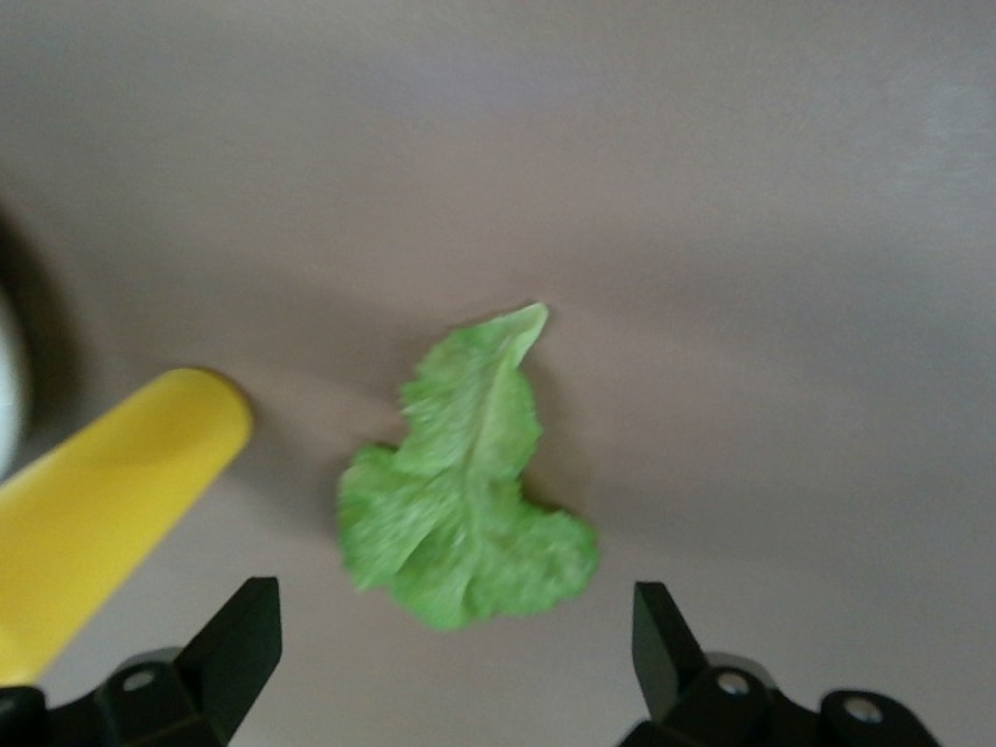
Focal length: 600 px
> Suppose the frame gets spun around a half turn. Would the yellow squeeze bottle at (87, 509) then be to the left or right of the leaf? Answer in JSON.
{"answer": "right"}
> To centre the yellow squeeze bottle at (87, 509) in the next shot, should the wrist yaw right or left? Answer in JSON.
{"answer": "left"}
